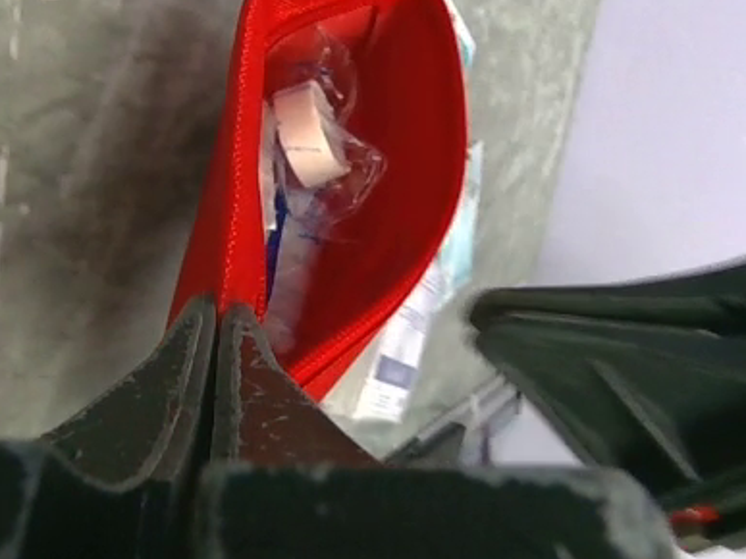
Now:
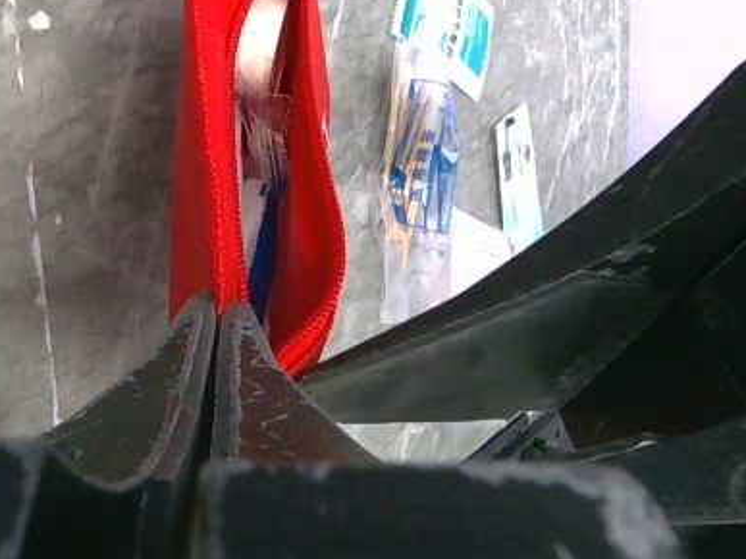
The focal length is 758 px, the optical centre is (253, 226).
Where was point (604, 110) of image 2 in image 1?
[543, 156]
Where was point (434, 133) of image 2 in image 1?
hidden
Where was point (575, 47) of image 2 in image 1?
[534, 92]
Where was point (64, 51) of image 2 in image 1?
[65, 25]
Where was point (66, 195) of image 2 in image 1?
[37, 183]
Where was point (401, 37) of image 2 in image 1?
hidden
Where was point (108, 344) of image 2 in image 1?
[51, 345]
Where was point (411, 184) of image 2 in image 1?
hidden
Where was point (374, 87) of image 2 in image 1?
hidden
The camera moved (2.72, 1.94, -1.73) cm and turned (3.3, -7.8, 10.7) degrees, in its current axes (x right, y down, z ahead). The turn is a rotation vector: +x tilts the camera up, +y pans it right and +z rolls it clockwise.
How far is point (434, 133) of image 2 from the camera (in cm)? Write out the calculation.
Match in image 1: hidden, so can't triangulate
Depth by eye ≈ 36.2 cm
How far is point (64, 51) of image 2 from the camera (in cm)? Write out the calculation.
Match in image 1: (65, 25)
Lens distortion: small
With the camera's turn undone = (65, 25) rotated by (-3.3, 7.8, -10.7) degrees = (144, 103)
Parallax in x = 144 - 64 = 80 px
Pixels from centre = 144 - 253 = -109 px
Depth = (focal length * move right - pixels from centre * move ahead) / parallax = (758 * 2.72 - (-109) * (-1.73)) / 80 = (2061.76 - 188.57) / 80 = 1873.19 / 80 = 23.4 cm
